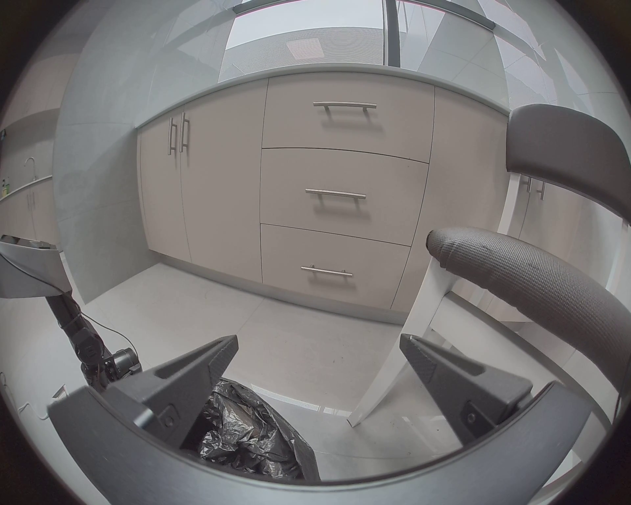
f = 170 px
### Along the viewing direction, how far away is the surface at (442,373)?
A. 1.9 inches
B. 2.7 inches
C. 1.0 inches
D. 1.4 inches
A.

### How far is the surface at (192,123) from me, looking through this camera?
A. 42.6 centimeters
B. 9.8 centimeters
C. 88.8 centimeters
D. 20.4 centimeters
A.

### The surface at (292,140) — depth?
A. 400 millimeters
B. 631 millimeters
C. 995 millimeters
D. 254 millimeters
A.

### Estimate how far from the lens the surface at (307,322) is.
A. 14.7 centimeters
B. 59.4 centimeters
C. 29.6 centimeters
B.

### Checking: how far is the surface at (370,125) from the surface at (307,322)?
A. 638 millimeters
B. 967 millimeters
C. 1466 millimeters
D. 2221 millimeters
A.

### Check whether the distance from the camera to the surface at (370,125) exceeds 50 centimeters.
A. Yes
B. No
B.

